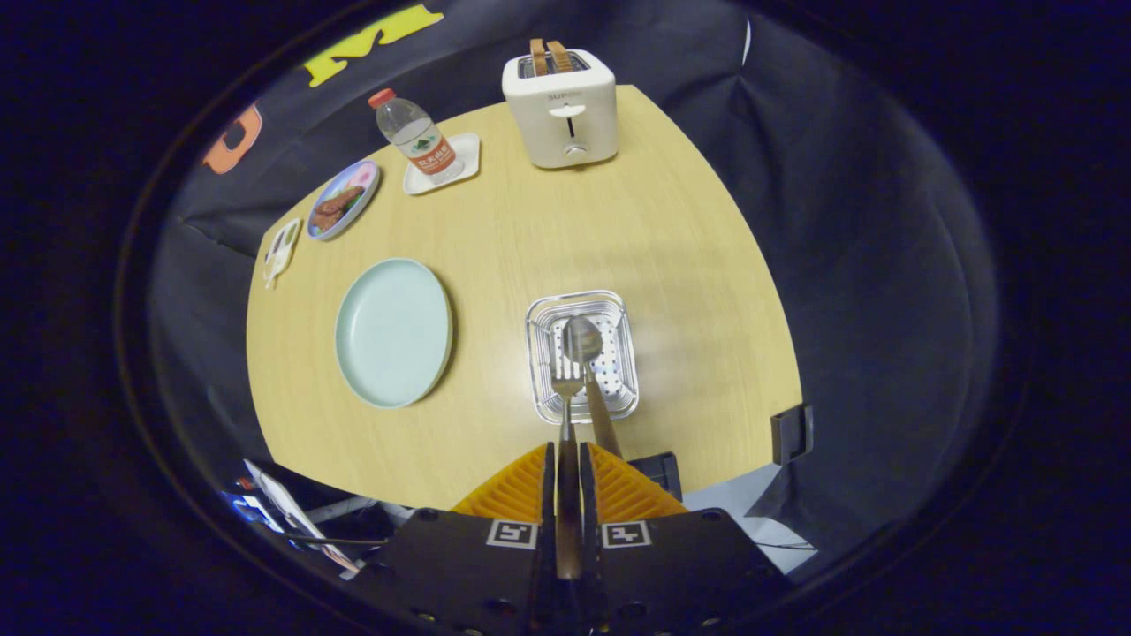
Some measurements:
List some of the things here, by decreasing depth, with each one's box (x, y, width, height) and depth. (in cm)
1. white square tray: [403, 133, 78, 62], 36.8 cm
2. light green plate: [335, 258, 117, 151], 32.0 cm

